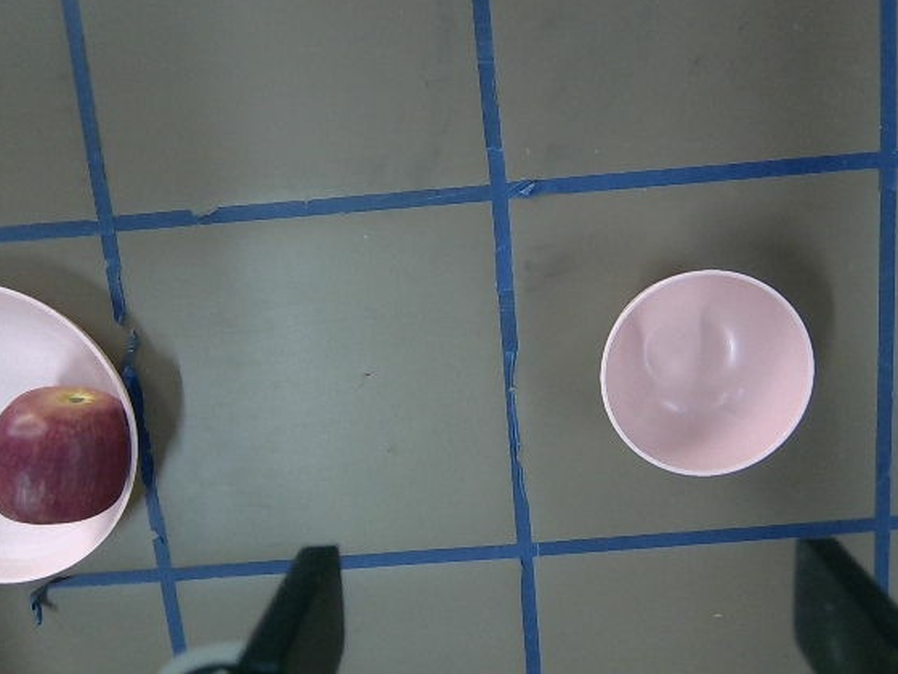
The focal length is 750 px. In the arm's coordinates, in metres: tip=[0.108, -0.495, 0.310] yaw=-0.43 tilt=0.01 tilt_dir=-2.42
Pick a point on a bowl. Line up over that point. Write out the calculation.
Bowl: at (706, 360)
Where the gripper would land: (533, 327)
Error right in the picture ~ 0.108 m
Error up in the picture ~ -0.022 m
Picture right, in the arm's axes = (cos(yaw), sin(yaw)) = (cos(-0.43), sin(-0.43)) = (0.909, -0.417)
Picture up, in the arm's axes = (-sin(yaw), cos(yaw)) = (0.417, 0.909)
Move = error right * picture right + error up * picture up = 0.108 * (0.909, -0.417) + (-0.022) * (0.417, 0.909) = (0.089, -0.065) m
Goal = tip + move = (0.108, -0.495) + (0.089, -0.065) = (0.197, -0.560) m
Distance to move = sqrt(0.089**2 + (-0.065)**2) = 0.110 m
Lined up before moving (within 0.02 m)? 0.110 >= 0.02, so no
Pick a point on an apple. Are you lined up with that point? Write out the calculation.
Apple: at (61, 437)
Where the gripper would land: (533, 327)
Error right in the picture ~ -0.262 m
Error up in the picture ~ -0.045 m
Picture right, in the arm's axes = (cos(yaw), sin(yaw)) = (cos(-0.43), sin(-0.43)) = (0.909, -0.417)
Picture up, in the arm's axes = (-sin(yaw), cos(yaw)) = (0.417, 0.909)
Move = error right * picture right + error up * picture up = -0.262 * (0.909, -0.417) + (-0.045) * (0.417, 0.909) = (-0.257, 0.068) m
Goal = tip + move = (0.108, -0.495) + (-0.257, 0.068) = (-0.149, -0.427) m
Distance to move = sqrt((-0.257)**2 + 0.068**2) = 0.266 m
Lined up (within 0.02 m)? 0.266 >= 0.02, so no
